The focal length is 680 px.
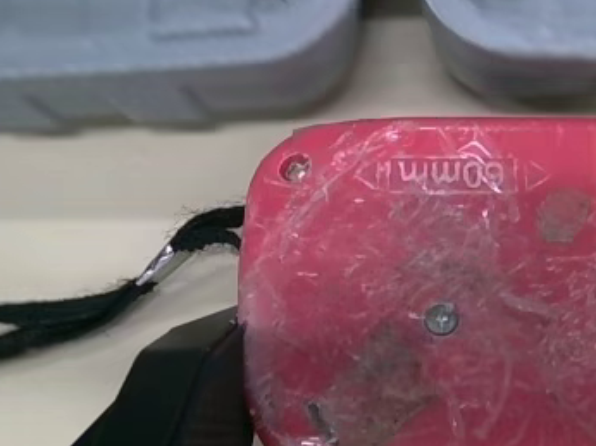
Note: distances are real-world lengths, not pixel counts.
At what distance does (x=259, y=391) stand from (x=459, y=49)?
0.181 ft

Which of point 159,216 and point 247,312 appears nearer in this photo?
point 247,312

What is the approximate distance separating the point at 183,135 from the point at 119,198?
1.7cm

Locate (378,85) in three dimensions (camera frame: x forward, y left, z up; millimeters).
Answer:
(123, -15, 25)

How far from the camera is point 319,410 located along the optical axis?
0.09 m

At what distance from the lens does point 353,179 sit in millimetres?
92

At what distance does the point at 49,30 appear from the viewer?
13.5 centimetres

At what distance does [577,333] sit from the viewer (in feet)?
0.27

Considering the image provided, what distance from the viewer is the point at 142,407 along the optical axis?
72 millimetres

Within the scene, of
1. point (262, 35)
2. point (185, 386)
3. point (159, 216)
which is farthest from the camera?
point (159, 216)

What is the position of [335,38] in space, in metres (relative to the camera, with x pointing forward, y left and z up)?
(0.100, -0.006, 0.027)

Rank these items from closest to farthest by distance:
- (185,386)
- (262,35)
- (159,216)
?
(185,386), (262,35), (159,216)

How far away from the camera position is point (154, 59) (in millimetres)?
100

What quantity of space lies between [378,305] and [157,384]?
0.03 metres

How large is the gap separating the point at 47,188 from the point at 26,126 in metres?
0.01

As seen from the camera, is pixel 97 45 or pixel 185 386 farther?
pixel 97 45

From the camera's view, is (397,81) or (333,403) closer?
(333,403)

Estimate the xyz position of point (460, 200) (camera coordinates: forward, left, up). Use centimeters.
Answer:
(8.8, -2.2, 0.3)

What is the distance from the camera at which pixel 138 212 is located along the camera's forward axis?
0.13 m

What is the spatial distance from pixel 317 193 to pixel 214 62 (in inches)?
0.93

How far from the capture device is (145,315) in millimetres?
121

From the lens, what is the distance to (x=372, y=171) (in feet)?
0.30

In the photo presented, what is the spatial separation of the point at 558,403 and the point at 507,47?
0.05m
